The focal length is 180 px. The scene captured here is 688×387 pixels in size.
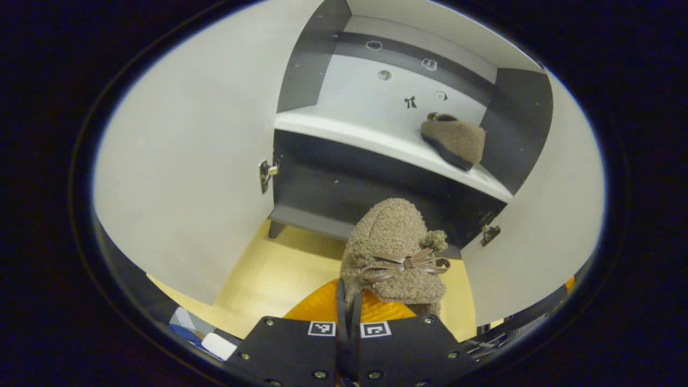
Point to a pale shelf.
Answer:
(376, 134)

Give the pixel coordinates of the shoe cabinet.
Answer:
[376,161]

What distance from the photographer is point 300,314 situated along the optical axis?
6.8 centimetres

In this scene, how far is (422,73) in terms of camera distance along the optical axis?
295mm
